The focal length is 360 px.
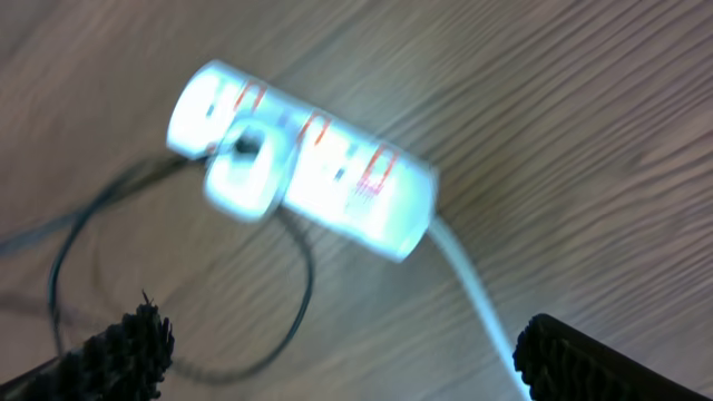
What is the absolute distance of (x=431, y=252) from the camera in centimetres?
27.7

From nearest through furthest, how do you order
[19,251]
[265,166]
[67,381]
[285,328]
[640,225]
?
[67,381], [265,166], [640,225], [285,328], [19,251]

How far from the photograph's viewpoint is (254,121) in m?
0.229

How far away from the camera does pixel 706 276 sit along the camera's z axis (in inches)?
9.85

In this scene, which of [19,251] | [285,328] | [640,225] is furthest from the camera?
[19,251]

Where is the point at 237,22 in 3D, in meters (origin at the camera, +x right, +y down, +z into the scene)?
(-0.090, -0.138, 0.281)

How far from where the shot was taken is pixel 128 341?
0.077 m

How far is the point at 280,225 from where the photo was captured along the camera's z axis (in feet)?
0.961

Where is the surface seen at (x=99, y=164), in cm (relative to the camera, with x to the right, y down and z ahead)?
(-22.1, -3.1, 31.2)

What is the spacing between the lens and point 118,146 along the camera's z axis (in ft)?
1.009

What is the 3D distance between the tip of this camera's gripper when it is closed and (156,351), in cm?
4.8

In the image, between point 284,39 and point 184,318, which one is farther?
point 184,318

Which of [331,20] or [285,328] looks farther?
[285,328]

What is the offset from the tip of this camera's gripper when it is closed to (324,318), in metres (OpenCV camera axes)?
(-0.023, 0.062, 0.201)

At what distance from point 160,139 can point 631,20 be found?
36.0 centimetres

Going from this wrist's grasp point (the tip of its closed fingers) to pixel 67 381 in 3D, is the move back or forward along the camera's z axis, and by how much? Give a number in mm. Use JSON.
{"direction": "back", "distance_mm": 34}

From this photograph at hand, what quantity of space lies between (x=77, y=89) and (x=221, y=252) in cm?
18.8

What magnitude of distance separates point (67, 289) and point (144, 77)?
20.9 cm

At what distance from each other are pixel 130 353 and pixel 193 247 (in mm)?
246

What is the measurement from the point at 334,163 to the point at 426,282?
0.116 meters

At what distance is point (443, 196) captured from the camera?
0.889 feet

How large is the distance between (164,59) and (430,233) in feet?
0.839

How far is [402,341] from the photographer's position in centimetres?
28.8

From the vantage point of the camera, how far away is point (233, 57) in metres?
0.284

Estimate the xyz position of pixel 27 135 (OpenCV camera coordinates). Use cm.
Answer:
(-29.2, -5.7, 32.0)

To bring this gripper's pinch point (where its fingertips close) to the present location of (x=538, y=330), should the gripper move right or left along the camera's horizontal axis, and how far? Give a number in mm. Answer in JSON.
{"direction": "right", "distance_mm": 47}

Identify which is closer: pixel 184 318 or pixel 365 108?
pixel 365 108
